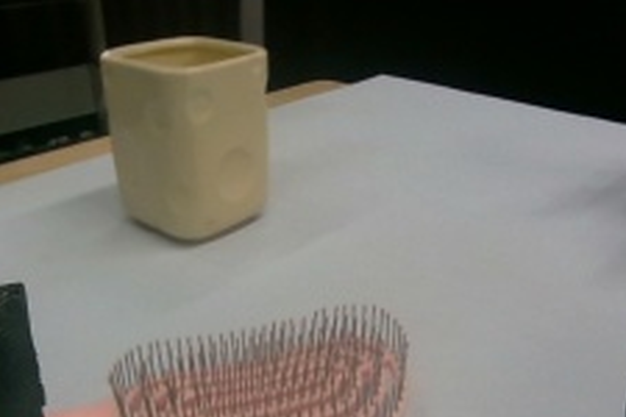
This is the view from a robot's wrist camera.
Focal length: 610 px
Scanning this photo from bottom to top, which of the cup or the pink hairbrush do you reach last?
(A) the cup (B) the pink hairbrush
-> (A)
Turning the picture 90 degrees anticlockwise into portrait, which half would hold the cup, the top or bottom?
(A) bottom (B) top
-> (A)
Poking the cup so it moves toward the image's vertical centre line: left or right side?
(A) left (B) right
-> (A)
